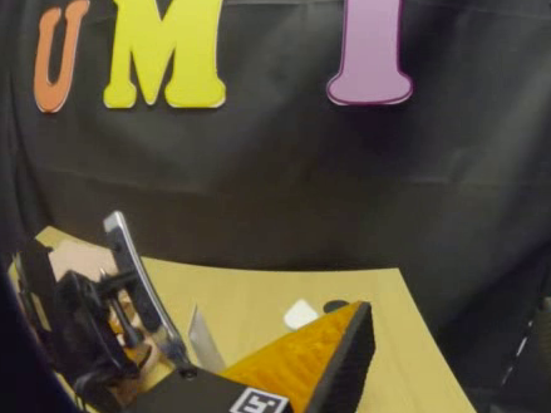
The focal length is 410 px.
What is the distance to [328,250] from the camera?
2.816 feet

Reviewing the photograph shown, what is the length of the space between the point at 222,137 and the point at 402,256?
46.2 centimetres

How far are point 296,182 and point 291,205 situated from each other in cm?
5.4

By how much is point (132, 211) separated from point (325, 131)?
47.7 centimetres

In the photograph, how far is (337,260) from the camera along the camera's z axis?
0.863m

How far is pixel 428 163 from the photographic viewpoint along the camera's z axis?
0.771 m

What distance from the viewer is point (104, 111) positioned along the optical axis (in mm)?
817

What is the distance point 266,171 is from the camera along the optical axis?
0.820 metres

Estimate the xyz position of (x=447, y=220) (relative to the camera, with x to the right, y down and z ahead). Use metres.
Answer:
(0.354, 0.035, 0.802)

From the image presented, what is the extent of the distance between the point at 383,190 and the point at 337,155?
12.3cm

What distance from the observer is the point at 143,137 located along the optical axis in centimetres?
84.4

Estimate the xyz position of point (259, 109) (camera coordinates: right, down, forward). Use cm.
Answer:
(-3.8, -20.5, 78.0)

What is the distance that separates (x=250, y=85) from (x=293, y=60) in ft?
0.323

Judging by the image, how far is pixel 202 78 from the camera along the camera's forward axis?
31.10 inches

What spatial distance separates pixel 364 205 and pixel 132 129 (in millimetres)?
525

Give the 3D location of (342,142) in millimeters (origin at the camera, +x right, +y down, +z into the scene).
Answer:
(127, -140, 778)

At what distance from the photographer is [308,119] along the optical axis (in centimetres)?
77.3

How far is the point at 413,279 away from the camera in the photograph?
0.857 metres
